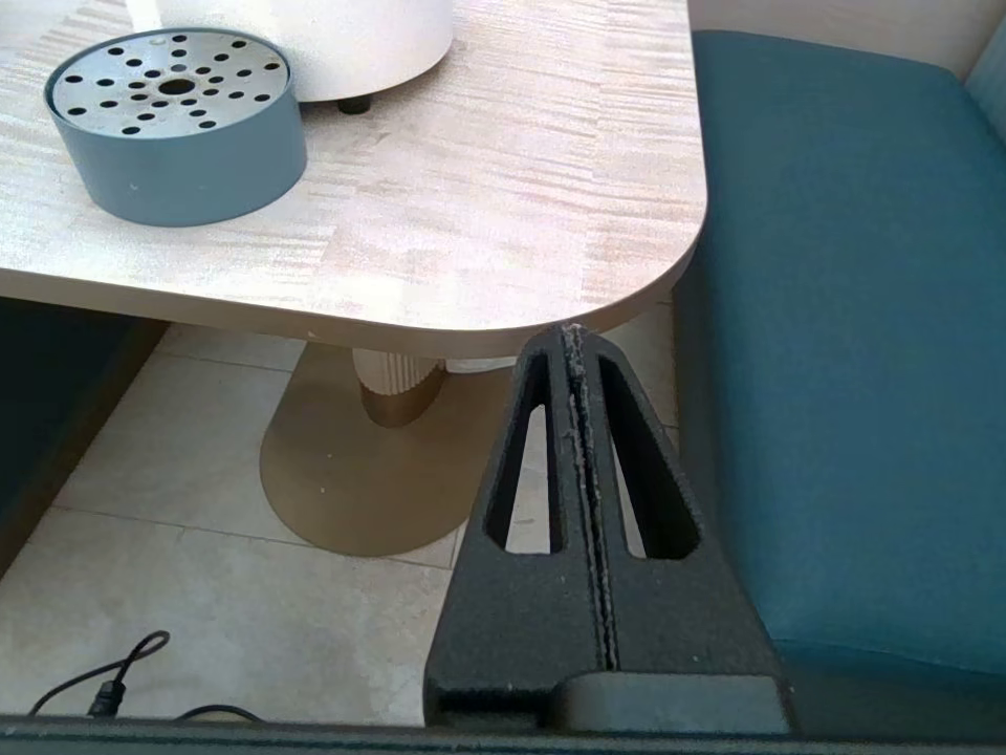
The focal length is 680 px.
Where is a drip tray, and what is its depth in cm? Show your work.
Position in the image: (174, 124)
Edge pixels: (68, 151), (297, 102)
Span in pixels = √((297 − 68)² + (151 − 102)²) = 234 px
Actual span ≈ 11.9 cm
Distance from the camera = focal length × actual span ÷ span in pixels = 680 × 11.9 ÷ 234 = 34.6 cm
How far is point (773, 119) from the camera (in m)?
0.96
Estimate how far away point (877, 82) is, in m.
1.03
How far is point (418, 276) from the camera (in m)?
0.37
